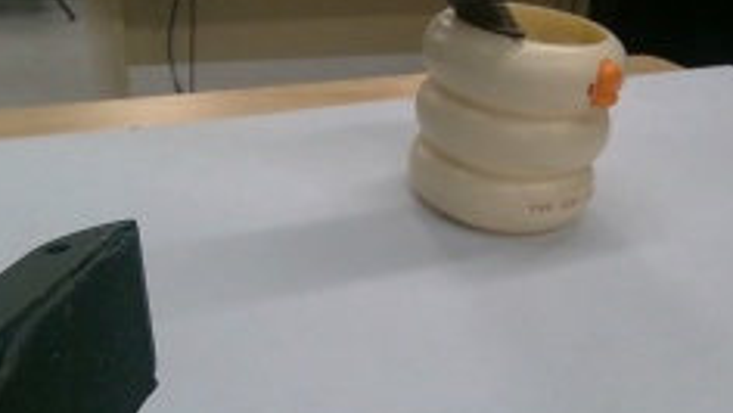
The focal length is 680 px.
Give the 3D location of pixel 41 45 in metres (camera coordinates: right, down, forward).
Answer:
(-1.256, -0.626, 2.721)

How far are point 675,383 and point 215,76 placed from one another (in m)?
1.556

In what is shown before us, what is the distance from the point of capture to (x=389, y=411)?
0.771 ft

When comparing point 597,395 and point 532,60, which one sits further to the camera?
point 532,60

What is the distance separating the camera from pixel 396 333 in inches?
10.73

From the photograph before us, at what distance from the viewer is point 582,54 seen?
0.304 m

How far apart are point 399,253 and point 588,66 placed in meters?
0.123

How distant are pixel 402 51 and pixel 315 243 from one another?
1.609m

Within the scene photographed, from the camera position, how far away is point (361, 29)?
178.6 cm

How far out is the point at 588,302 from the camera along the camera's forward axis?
30.1cm

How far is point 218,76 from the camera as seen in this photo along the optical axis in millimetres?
1690

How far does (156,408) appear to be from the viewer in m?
0.229

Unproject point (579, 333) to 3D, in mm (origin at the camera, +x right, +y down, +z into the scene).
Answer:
(91, 54, 281)

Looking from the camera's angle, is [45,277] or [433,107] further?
[433,107]

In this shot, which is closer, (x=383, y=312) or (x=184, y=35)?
(x=383, y=312)

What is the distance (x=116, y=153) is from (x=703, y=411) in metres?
0.324

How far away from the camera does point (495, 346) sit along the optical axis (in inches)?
10.64

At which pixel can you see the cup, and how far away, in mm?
(514,116), 317 mm
